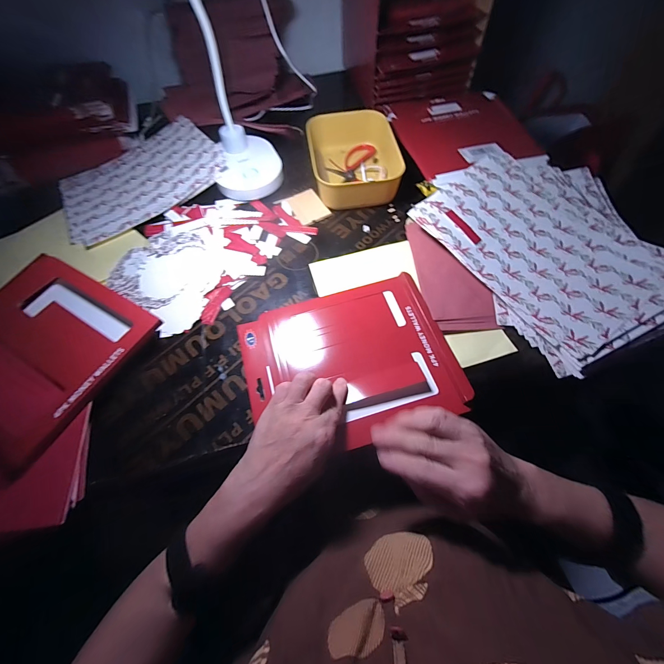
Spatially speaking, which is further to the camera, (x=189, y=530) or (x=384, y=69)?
(x=384, y=69)

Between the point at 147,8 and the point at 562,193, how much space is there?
2.801 ft

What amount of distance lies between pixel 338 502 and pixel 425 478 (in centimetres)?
17.0

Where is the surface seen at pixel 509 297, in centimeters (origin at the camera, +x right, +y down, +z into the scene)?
(22.6, -4.4, 39.9)

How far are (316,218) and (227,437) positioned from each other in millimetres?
354

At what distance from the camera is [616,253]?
398mm

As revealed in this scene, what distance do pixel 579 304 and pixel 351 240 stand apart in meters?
0.311

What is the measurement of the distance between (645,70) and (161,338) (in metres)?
1.333

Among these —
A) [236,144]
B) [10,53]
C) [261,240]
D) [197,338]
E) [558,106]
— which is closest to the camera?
[197,338]

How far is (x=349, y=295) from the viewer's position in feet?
1.458

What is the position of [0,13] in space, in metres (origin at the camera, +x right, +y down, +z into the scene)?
(-0.616, -0.592, 0.582)

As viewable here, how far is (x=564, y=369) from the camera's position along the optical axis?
1.210 feet

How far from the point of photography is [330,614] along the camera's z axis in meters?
0.240

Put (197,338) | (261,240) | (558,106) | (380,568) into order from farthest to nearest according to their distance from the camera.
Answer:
(558,106) > (261,240) > (197,338) > (380,568)

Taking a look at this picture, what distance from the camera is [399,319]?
0.418 metres

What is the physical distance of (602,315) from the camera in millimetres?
366

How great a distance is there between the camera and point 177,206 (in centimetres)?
52.8

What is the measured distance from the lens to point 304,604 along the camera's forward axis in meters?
0.255

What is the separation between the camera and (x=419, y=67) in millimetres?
596

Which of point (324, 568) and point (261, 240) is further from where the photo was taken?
point (261, 240)

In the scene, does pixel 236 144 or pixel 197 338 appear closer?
pixel 197 338

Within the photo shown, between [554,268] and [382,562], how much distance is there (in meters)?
0.398

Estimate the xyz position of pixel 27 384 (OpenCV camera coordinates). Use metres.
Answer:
(-0.329, 0.057, 0.338)
